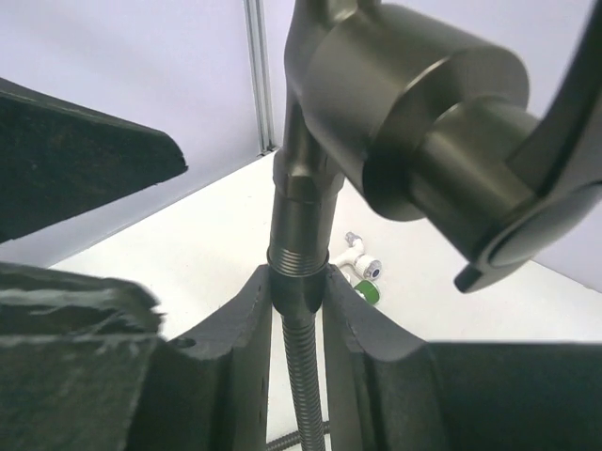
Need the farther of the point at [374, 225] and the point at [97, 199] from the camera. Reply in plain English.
Of the point at [374, 225] and the point at [97, 199], the more remote from the camera is the point at [374, 225].
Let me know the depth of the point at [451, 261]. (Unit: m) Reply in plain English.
Along the camera's viewing axis, the point at [451, 261] is 0.626 metres out.
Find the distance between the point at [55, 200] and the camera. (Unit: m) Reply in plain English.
In this image, the depth of the point at [55, 200] is roughly 0.114 metres.
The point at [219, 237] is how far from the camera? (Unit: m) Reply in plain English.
From where the picture was taken, the point at [219, 237] is about 0.692 metres away.
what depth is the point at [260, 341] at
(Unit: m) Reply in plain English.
The image puts the point at [260, 341] at a depth of 0.096 metres.
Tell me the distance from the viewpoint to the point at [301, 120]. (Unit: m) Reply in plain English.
Looking through the camera, the point at [301, 120] is about 0.096 metres away.
